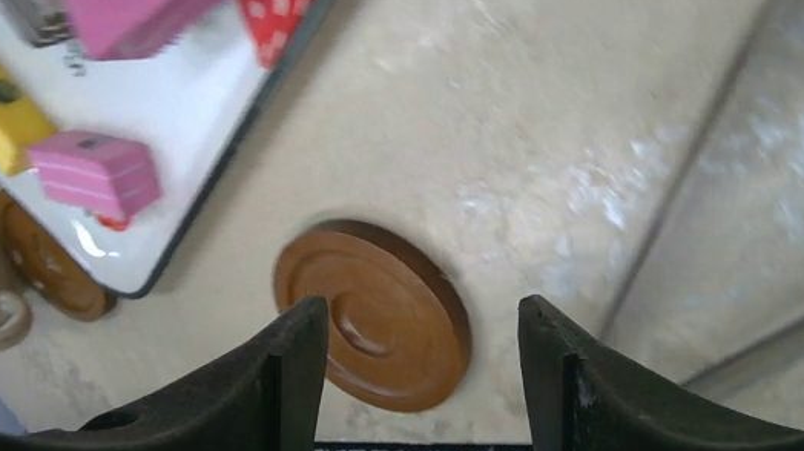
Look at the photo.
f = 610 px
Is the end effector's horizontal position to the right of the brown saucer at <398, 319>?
yep
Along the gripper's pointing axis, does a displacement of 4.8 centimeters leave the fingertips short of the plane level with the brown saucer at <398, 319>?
yep
